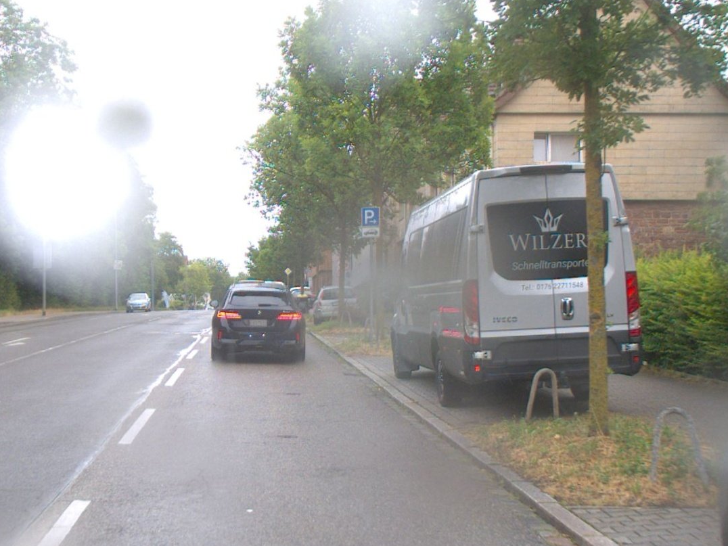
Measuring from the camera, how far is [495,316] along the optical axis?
1201 cm

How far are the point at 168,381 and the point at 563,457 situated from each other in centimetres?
871

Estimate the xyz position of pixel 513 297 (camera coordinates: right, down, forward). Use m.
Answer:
(1.61, 0.25, 12.02)

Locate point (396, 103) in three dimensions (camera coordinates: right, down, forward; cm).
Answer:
(81, -416, 2828)

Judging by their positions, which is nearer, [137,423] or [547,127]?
[137,423]

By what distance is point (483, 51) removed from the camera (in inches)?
433

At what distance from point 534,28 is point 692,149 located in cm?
2990

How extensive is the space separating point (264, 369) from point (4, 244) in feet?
153

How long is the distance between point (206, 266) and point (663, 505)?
14.0 m

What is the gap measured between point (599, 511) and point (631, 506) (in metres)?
0.33

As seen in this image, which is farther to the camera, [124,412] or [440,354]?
[440,354]

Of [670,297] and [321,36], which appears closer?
[670,297]

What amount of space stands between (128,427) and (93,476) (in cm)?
298

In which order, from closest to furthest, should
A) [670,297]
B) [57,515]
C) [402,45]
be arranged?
1. [57,515]
2. [670,297]
3. [402,45]

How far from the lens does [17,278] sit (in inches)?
2697

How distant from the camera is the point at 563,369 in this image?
1185cm

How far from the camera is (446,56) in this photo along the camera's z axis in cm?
2557

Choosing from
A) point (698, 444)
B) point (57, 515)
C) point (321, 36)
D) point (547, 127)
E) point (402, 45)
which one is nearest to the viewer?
point (57, 515)

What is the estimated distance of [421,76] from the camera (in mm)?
26380

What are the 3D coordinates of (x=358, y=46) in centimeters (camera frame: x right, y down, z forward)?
(-12, -489, 2481)

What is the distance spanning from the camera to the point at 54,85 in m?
68.0

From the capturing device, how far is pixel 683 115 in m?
37.7

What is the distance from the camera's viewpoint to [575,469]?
28.3 ft
